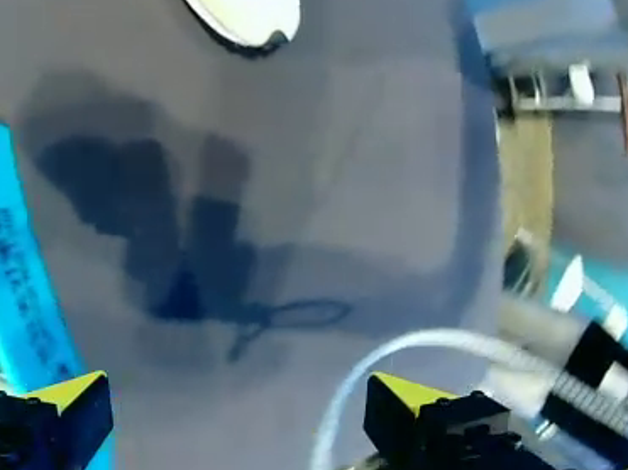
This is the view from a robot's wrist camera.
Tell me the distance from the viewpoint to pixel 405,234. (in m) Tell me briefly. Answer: Somewhere near 0.459 meters.
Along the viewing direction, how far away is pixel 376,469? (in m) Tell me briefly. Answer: Approximately 1.765 meters.
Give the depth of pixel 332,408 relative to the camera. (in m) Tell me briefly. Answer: Approximately 0.469 meters.
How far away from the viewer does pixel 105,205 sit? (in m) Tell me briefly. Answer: Somewhere near 0.294 meters.
